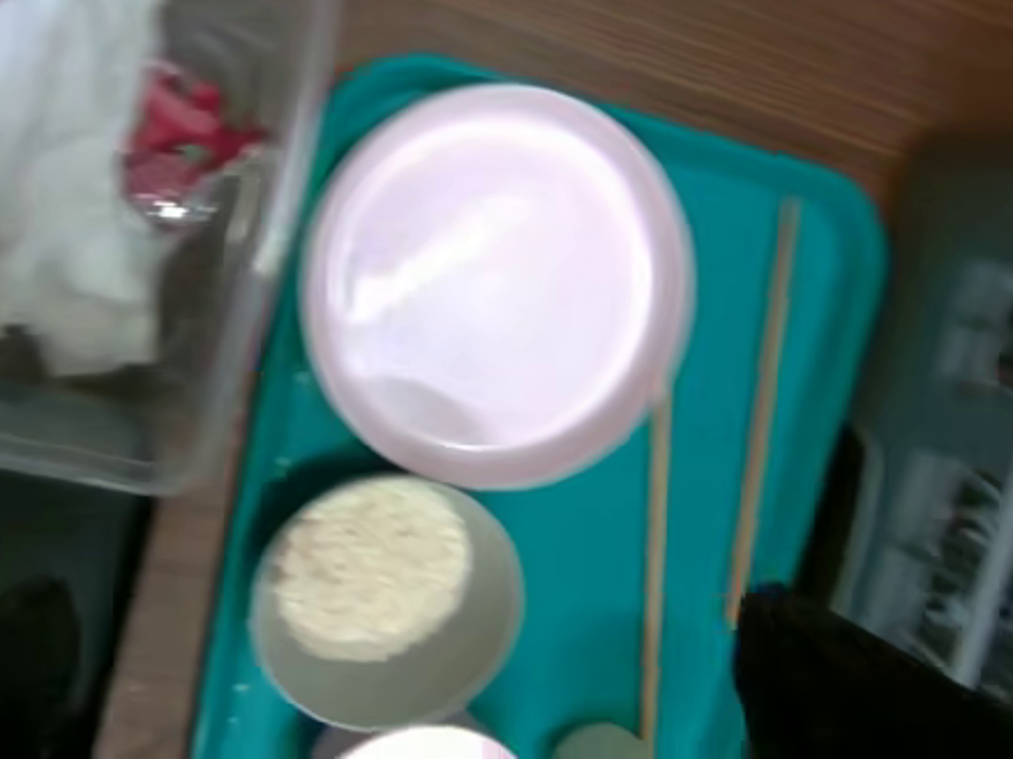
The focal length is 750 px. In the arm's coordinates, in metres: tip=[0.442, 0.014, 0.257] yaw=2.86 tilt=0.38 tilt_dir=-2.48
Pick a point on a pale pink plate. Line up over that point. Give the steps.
Pale pink plate: at (497, 284)
Where the gripper would land: (278, 338)
Gap right in the picture ≈ 0.104 m
Gap up in the picture ≈ 0.023 m
Picture right, in the arm's axes = (cos(yaw), sin(yaw)) = (cos(2.86), sin(2.86)) = (-0.961, 0.278)
Picture up, in the arm's axes = (-sin(yaw), cos(yaw)) = (-0.278, -0.961)
Move = gap right × picture right + gap up × picture up = 0.104 × (-0.961, 0.278) + 0.023 × (-0.278, -0.961) = (-0.106, 0.007) m
Target = tip + move = (0.442, 0.014) + (-0.106, 0.007) = (0.336, 0.021) m
Distance to move = √((-0.106)² + 0.007²) = 0.106 m
Lined up to begin with (within 0.02 m)? 0.106 ≥ 0.02, so no
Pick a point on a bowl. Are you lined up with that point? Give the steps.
Bowl: at (400, 690)
Where the gripper would land: (278, 338)
Gap right in the picture ≈ 0.053 m
Gap up in the picture ≈ -0.171 m
Picture right, in the arm's axes = (cos(yaw), sin(yaw)) = (cos(2.86), sin(2.86)) = (-0.961, 0.278)
Picture up, in the arm's axes = (-sin(yaw), cos(yaw)) = (-0.278, -0.961)
Move = gap right × picture right + gap up × picture up = 0.053 × (-0.961, 0.278) + (-0.171) × (-0.278, -0.961) = (-0.003, 0.179) m
Target = tip + move = (0.442, 0.014) + (-0.003, 0.179) = (0.439, 0.193) m
Distance to move = √((-0.003)² + 0.179²) = 0.179 m
Lined up (within 0.02 m)? 0.179 ≥ 0.02, so no
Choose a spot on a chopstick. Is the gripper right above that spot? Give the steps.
Chopstick: at (769, 358)
Where the gripper would land: (278, 338)
Gap right in the picture ≈ 0.259 m
Gap up in the picture ≈ -0.019 m
Picture right, in the arm's axes = (cos(yaw), sin(yaw)) = (cos(2.86), sin(2.86)) = (-0.961, 0.278)
Picture up, in the arm's axes = (-sin(yaw), cos(yaw)) = (-0.278, -0.961)
Move = gap right × picture right + gap up × picture up = 0.259 × (-0.961, 0.278) + (-0.019) × (-0.278, -0.961) = (-0.244, 0.090) m
Target = tip + move = (0.442, 0.014) + (-0.244, 0.090) = (0.198, 0.104) m
Distance to move = √((-0.244)² + 0.090²) = 0.260 m
Lined up (within 0.02 m)? 0.260 ≥ 0.02, so no
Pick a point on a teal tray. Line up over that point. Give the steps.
Teal tray: at (564, 686)
Where the gripper would land: (278, 338)
Gap right in the picture ≈ 0.150 m
Gap up in the picture ≈ -0.197 m
Picture right, in the arm's axes = (cos(yaw), sin(yaw)) = (cos(2.86), sin(2.86)) = (-0.961, 0.278)
Picture up, in the arm's axes = (-sin(yaw), cos(yaw)) = (-0.278, -0.961)
Move = gap right × picture right + gap up × picture up = 0.150 × (-0.961, 0.278) + (-0.197) × (-0.278, -0.961) = (-0.089, 0.231) m
Target = tip + move = (0.442, 0.014) + (-0.089, 0.231) = (0.353, 0.245) m
Distance to move = √((-0.089)² + 0.231²) = 0.248 m
Lined up to begin with (within 0.02 m)? 0.248 ≥ 0.02, so no
